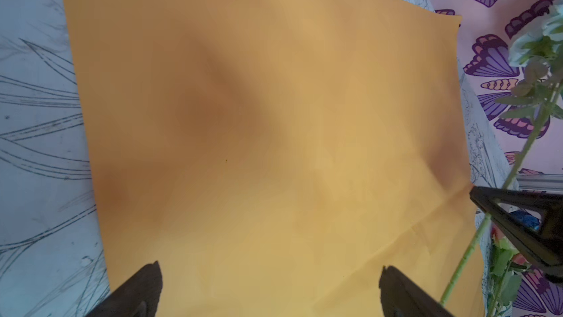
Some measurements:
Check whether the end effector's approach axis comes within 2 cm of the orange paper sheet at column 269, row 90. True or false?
false
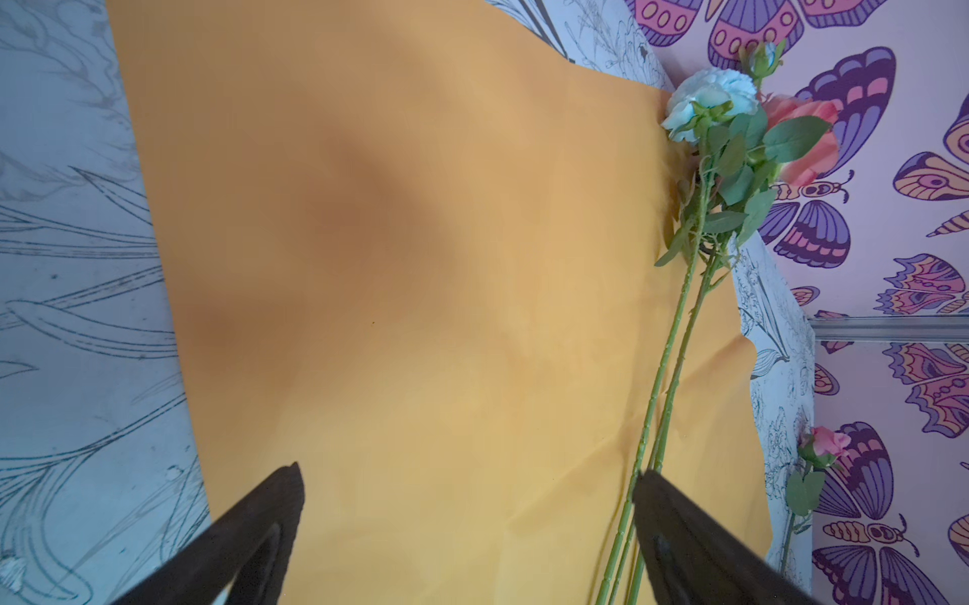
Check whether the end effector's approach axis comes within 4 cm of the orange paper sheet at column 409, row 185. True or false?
false
